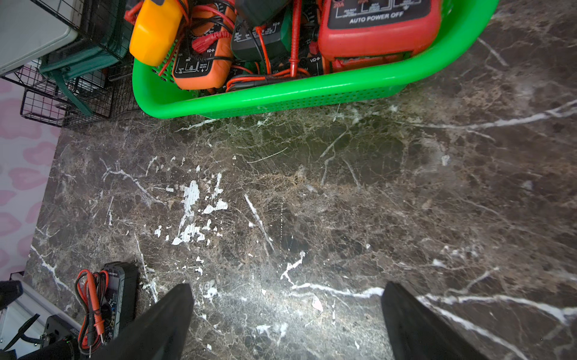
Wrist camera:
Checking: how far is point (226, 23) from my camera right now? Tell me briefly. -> From the viewpoint of this photo, point (226, 23) is 242 mm away.
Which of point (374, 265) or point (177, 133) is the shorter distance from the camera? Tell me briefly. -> Between point (374, 265) and point (177, 133), the one closer to the camera is point (374, 265).
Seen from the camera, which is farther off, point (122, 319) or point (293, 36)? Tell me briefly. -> Seen from the camera, of point (122, 319) and point (293, 36) the further one is point (122, 319).
